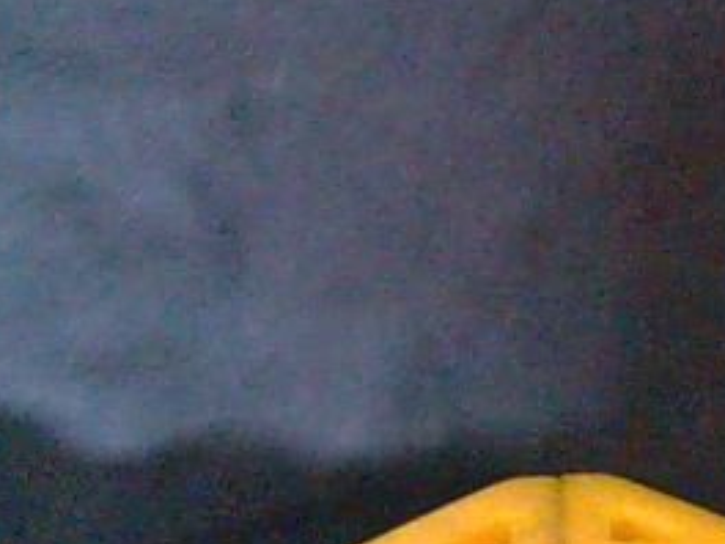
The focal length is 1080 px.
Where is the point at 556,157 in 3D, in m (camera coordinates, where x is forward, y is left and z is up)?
(0.091, -0.017, 0.010)

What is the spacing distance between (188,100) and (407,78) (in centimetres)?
2.3

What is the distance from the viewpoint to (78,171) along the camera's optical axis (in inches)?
4.42

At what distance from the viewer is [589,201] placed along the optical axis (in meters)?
0.091

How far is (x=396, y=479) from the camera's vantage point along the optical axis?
0.107 m

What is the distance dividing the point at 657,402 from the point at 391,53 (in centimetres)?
3.9

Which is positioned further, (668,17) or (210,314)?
(210,314)

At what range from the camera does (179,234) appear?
11.0 centimetres

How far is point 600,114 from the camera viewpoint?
88 millimetres

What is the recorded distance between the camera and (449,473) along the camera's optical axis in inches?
4.10

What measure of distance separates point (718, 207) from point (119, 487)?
0.071m

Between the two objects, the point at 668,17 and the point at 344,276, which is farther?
the point at 344,276

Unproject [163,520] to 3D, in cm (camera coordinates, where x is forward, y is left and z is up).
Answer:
(12.1, 2.0, -2.5)

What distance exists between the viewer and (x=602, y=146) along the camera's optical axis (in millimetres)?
89

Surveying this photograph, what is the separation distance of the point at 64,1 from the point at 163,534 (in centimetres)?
5.6

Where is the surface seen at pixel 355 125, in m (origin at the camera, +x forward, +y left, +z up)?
(0.098, 0.001, 0.013)

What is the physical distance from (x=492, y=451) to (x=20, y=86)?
0.058 meters

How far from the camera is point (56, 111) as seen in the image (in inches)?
4.36

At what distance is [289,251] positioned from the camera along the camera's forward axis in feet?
0.345

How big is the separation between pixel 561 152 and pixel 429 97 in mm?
13
